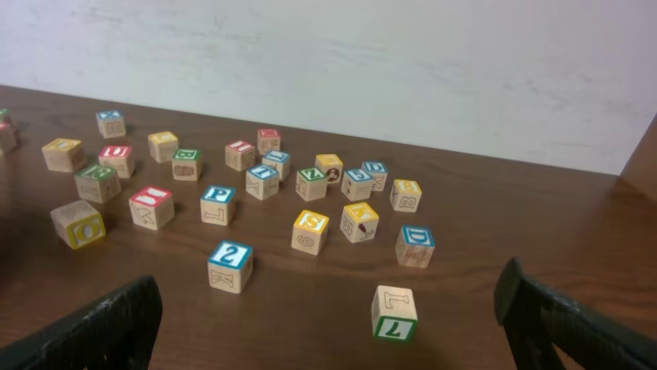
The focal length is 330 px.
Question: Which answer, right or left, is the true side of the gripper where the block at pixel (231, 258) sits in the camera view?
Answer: left

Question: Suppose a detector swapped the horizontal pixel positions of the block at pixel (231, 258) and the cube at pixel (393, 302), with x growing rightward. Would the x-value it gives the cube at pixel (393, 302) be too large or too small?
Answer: too small

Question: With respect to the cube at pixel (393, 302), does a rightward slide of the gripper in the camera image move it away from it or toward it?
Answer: toward it

